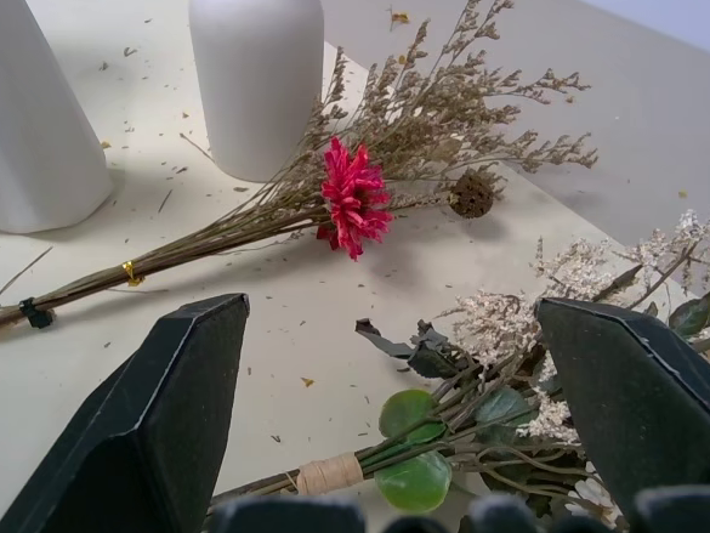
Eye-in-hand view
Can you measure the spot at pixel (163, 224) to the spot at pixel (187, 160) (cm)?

Estimated: 6.2 centimetres.

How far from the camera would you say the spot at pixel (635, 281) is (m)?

I'd estimate 0.193 metres.

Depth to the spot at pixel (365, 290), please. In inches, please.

Roughly 10.3 inches.

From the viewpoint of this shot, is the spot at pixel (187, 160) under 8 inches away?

no

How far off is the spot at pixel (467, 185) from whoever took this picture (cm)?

The camera is 31.2 centimetres from the spot at pixel (467, 185).

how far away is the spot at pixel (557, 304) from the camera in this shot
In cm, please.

Its depth is about 9.8 centimetres.

